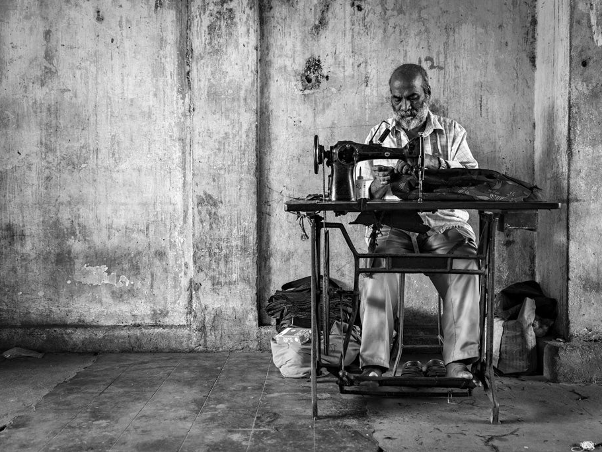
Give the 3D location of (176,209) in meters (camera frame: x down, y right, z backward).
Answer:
(-0.12, -0.87, -4.17)

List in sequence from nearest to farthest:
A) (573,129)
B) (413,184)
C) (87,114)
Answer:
(413,184) → (573,129) → (87,114)

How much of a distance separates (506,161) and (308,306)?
5.50ft

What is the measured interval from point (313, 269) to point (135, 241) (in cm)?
183

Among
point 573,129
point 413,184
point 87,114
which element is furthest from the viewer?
point 87,114

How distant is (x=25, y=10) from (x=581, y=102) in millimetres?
3673

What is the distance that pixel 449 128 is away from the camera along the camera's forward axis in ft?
11.8

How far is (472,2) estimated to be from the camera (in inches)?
157

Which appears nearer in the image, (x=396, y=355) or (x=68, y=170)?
(x=396, y=355)

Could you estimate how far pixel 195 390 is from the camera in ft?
10.8

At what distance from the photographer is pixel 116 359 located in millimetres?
3921

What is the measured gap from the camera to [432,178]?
287 cm

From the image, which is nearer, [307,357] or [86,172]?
[307,357]

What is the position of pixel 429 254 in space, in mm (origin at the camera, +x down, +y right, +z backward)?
(136, 616, -2828)

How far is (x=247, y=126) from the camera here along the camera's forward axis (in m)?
4.02

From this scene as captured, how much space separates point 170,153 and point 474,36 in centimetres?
223

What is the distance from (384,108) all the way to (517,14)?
109 centimetres

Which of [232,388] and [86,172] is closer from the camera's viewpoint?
[232,388]

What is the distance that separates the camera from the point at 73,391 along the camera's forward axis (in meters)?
3.28

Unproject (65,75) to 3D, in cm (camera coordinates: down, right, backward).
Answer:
(-103, -162, -412)

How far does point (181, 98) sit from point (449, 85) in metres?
1.84

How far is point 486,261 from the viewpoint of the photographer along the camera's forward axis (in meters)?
3.00

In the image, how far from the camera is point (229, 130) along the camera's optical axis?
402 centimetres
